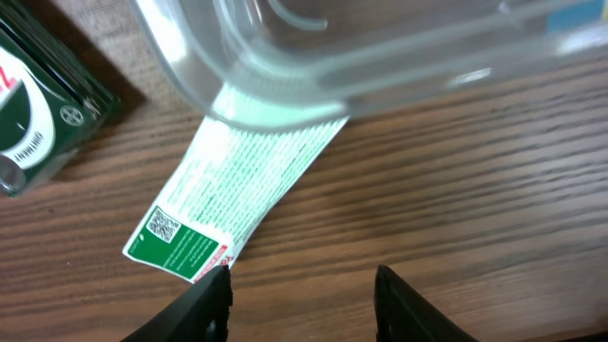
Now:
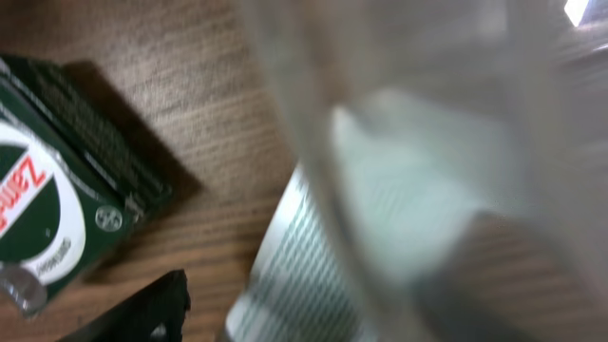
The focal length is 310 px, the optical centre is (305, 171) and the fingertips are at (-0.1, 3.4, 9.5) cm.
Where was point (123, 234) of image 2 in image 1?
[84, 130]
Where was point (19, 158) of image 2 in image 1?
out of view
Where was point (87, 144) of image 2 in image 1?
[47, 56]
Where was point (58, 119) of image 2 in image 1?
[19, 34]
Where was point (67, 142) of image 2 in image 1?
[30, 54]
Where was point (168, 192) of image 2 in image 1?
[118, 101]
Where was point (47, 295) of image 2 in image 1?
[25, 178]
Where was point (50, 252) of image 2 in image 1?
[25, 143]
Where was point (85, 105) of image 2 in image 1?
[38, 25]
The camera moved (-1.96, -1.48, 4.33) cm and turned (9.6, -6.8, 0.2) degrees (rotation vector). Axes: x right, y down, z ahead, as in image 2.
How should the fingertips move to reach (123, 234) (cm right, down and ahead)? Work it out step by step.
Match in image 1: (84, 130)
Lens distortion: small
Corrected for the turn = (84, 130) rotated by (-9.6, 6.8, -0.2) degrees = (137, 184)
Disparity in y = 184 - 234 = -50 px
Pixels from centre = 184 - 171 = 13 px
Depth = (focal length × move down - pixels from centre × move ahead) / disparity = (310 × (-1.48) - 13 × 4.33) / (-50) = (-458.8 - 56.29) / (-50) = -515.09 / (-50) = 10.3 cm
Right of the camera = (x - centre x) × depth / focal length = (123 - 305) × 10.3 / 310 = -6.0 cm
Down from the camera = (y - centre y) × depth / focal length = (234 - 171) × 10.3 / 310 = 2.1 cm
Offset = (right, down, depth) - fingertips = (-6.0, 2.1, 10.3) - (-0.1, 3.4, 9.5) = (-5.9, -1.3, 0.8) cm
Would closing now pinch that exact spot? no
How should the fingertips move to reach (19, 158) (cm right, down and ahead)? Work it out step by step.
Match in image 1: out of view, so can't triangulate
Depth ≈ 8.8 cm
Right of the camera = (x - centre x) × depth / focal length = (19 - 305) × 8.8 / 310 = -8.1 cm
Down from the camera = (y - centre y) × depth / focal length = (158 - 171) × 8.8 / 310 = -0.4 cm
Offset = (right, down, depth) - fingertips = (-8.1, -0.4, 8.8) - (-0.1, 3.4, 9.5) = (-8.0, -3.8, -0.7) cm
Would closing now pinch that exact spot? no
